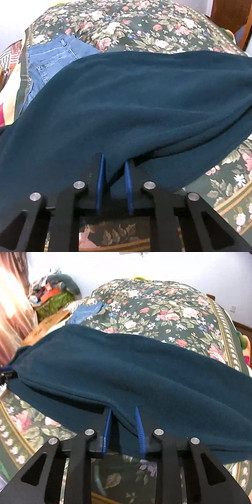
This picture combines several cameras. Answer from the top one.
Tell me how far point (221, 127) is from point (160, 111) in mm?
71

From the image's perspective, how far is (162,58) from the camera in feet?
0.758

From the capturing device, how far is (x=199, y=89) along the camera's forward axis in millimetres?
165

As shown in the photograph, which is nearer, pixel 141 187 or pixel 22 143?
pixel 141 187

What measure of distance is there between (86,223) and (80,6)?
2.515 ft

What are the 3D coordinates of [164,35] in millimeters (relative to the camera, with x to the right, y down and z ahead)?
(106, -235, 316)

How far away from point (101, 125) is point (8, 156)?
0.514 ft

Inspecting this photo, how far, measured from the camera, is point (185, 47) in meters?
0.291

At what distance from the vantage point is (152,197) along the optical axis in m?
0.071

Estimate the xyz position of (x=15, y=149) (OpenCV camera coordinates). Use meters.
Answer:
(-0.161, 0.036, 0.164)

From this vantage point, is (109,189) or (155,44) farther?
(155,44)

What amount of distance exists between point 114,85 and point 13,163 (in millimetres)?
185

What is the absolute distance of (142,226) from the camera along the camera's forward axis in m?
0.094

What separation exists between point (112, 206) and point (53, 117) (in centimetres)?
14.2

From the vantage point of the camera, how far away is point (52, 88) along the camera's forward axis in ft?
0.690

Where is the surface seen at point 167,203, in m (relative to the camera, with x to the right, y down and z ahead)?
(0.022, 0.039, 0.064)

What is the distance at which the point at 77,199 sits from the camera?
0.068 m

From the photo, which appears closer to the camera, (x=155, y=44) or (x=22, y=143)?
(x=22, y=143)

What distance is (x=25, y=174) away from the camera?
14.2cm

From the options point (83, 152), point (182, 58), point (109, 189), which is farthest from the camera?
point (182, 58)

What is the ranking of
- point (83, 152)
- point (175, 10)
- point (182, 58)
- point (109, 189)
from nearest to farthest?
point (109, 189) < point (83, 152) < point (182, 58) < point (175, 10)

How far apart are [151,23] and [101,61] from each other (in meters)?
0.237

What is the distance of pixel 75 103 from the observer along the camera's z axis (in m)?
0.183
